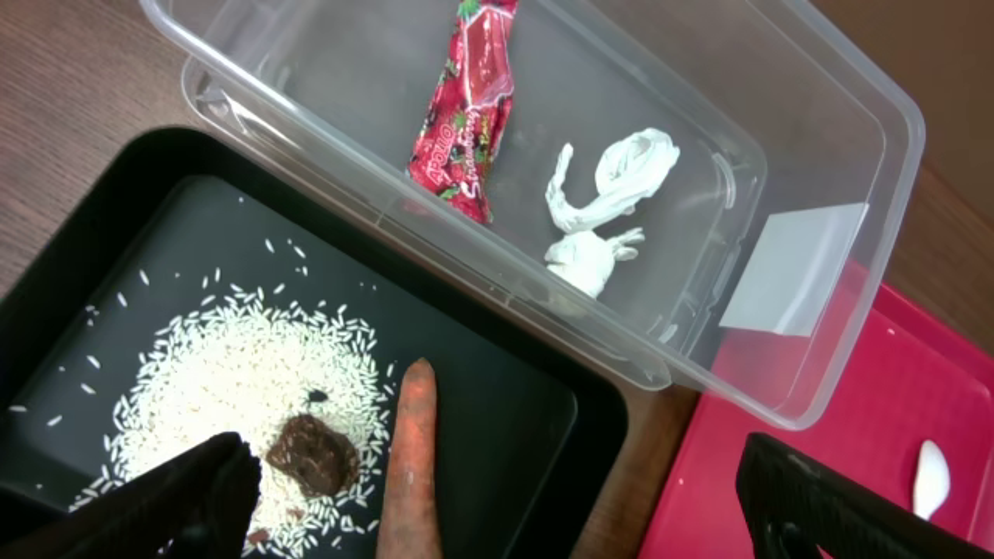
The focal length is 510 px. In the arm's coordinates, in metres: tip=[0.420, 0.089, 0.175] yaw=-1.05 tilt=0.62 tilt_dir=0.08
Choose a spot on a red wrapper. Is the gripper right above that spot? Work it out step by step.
Red wrapper: pixel (457, 145)
Going straight down, the gripper lands at: (396, 375)
Gap right in the picture ≈ 0.026 m
Gap up in the picture ≈ 0.123 m
Picture right, in the arm's axes = (cos(yaw), sin(yaw)) = (cos(-1.05), sin(-1.05)) = (0.498, -0.867)
Picture up, in the arm's axes = (-sin(yaw), cos(yaw)) = (0.867, 0.498)
Move = gap right · picture right + gap up · picture up = 0.026 · (0.498, -0.867) + 0.123 · (0.867, 0.498) = (0.120, 0.039) m
Goal = tip + move = (0.420, 0.089) + (0.120, 0.039) = (0.540, 0.128) m
Length of the move = √(0.120² + 0.039²) = 0.126 m
Lined up (within 0.02 m)? 0.126 ≥ 0.02, so no
